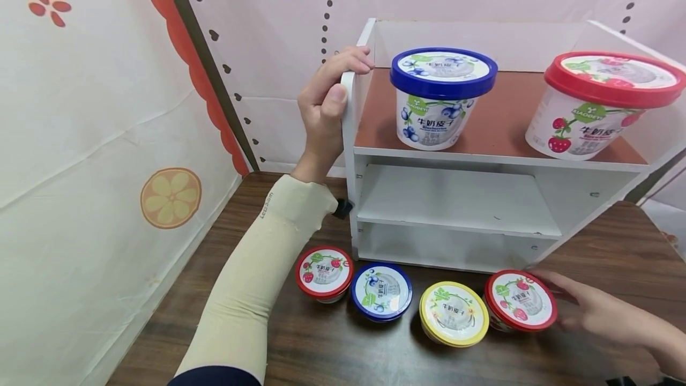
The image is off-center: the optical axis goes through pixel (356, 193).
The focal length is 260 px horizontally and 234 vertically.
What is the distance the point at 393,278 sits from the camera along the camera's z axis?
421 millimetres

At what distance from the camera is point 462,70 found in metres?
0.23

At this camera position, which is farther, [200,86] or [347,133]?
[200,86]

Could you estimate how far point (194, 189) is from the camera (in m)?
0.54

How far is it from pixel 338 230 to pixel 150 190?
0.36m

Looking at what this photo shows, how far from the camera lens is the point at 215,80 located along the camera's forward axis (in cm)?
53.7

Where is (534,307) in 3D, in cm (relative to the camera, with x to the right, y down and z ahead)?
(26.2, 18.7, 38.4)

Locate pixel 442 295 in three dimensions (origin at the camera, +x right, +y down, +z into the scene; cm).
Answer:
(13.1, 17.5, 40.1)

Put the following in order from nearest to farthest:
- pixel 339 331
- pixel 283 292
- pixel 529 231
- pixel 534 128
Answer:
pixel 534 128, pixel 529 231, pixel 339 331, pixel 283 292

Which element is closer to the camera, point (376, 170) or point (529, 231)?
point (529, 231)

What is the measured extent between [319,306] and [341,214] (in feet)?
0.72

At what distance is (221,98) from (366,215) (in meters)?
0.43

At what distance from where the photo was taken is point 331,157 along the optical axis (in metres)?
0.32

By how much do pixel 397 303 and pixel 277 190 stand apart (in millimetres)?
259

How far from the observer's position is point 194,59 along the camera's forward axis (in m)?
0.49

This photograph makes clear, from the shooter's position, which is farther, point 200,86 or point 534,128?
point 200,86

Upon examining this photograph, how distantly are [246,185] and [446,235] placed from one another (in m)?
0.53

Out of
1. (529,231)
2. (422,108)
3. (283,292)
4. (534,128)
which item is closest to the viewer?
(422,108)

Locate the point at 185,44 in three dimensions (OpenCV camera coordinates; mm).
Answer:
(-304, -295, 464)

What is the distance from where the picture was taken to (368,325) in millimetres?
447

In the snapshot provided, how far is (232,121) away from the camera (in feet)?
2.00

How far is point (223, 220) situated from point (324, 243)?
26.3cm

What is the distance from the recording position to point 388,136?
307 mm
